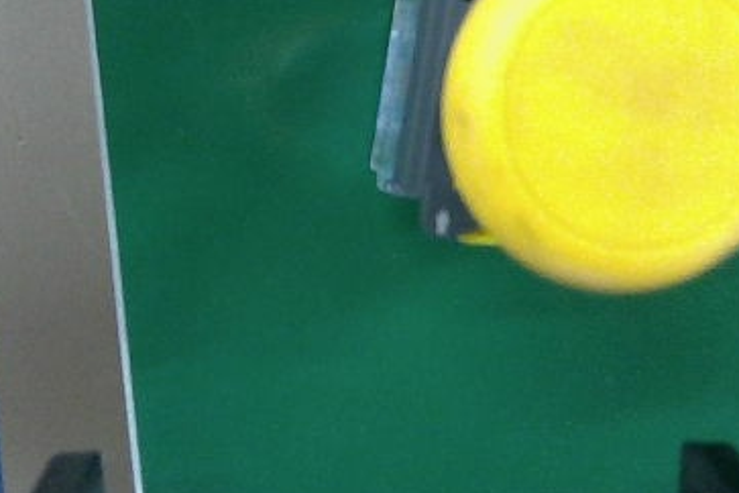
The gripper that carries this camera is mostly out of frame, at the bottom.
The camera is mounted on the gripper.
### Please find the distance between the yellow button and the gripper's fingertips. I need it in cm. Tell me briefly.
7.8 cm.

